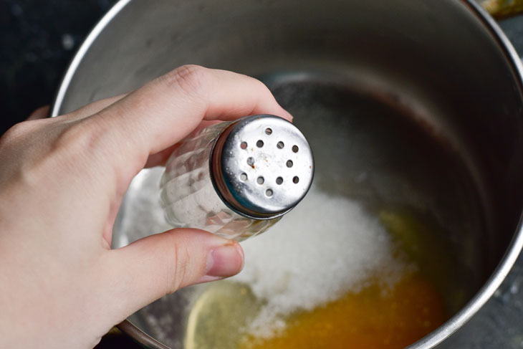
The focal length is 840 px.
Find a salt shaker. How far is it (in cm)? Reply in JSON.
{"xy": [236, 176], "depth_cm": 31.9}
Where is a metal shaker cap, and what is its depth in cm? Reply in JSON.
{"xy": [261, 166], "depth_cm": 32.2}
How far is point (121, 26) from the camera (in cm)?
42.2
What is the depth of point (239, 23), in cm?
46.9
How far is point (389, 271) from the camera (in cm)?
44.5
